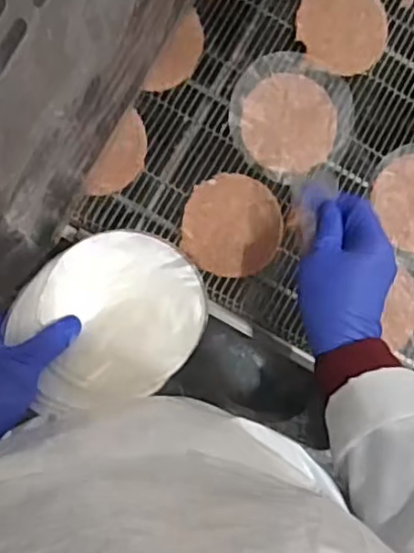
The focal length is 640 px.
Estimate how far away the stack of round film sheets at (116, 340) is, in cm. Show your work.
Edges: (4, 320), (208, 320)
Real size ≈ 15.6 cm
Apparent size = 208 − 4 = 204 px
Distance = focal length × real size / apparent size = 640 × 15.6 / 204 = 48.9 cm
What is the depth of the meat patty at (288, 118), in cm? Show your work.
Edges: (286, 72), (286, 176)
Real size ≈ 9.7 cm
Apparent size = 176 − 72 = 104 px
Distance = focal length × real size / apparent size = 640 × 9.7 / 104 = 59.7 cm
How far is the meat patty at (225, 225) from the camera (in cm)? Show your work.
Edges: (231, 173), (231, 278)
Real size ≈ 9.7 cm
Apparent size = 278 − 173 = 105 px
Distance = focal length × real size / apparent size = 640 × 9.7 / 105 = 59.1 cm
